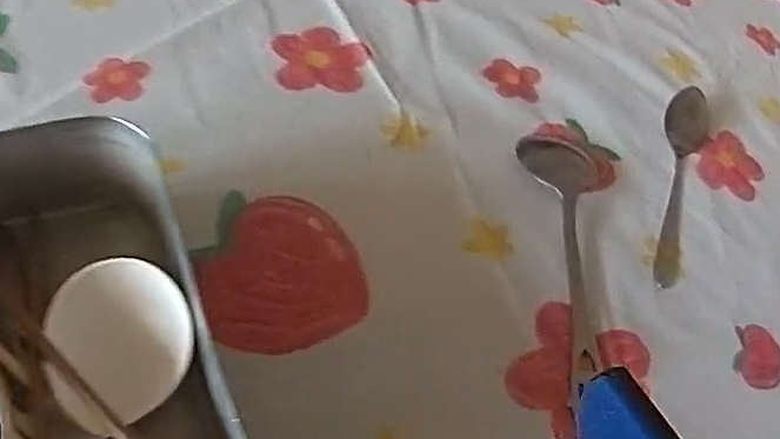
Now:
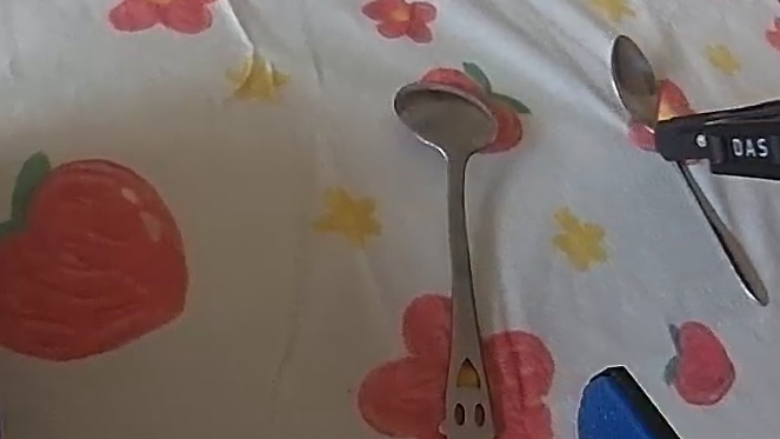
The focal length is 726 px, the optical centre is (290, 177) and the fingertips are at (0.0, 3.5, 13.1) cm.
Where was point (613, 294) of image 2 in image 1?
[692, 302]
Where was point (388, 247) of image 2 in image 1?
[520, 264]
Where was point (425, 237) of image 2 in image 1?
[547, 257]
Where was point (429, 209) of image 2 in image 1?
[549, 235]
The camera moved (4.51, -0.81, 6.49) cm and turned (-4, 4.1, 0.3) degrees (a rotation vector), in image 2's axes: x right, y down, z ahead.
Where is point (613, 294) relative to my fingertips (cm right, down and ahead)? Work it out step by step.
Same point in image 1: (692, 302)
Lens distortion: too large to triangulate
Estimated depth ≈ 25.5 cm
Right of the camera ≈ 12.3 cm
Down from the camera ≈ 4.5 cm
From the fingertips = (right, down, depth) - fingertips = (12.3, 4.5, 25.5) - (0.0, 3.5, 13.1) = (12.3, 1.0, 12.4) cm
Would closing now pinch that exact spot? no
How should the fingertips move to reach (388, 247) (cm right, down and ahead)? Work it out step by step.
Same point in image 1: (520, 264)
Lens distortion: too large to triangulate
Estimated depth ≈ 25.6 cm
Right of the camera = (x - centre x) × depth / focal length = (388 - 290) × 25.6 / 726 = 3.5 cm
Down from the camera = (y - centre y) × depth / focal length = (247 - 177) × 25.6 / 726 = 2.5 cm
From the fingertips = (right, down, depth) - fingertips = (3.5, 2.5, 25.6) - (0.0, 3.5, 13.1) = (3.5, -1.0, 12.5) cm
Would closing now pinch that exact spot? no
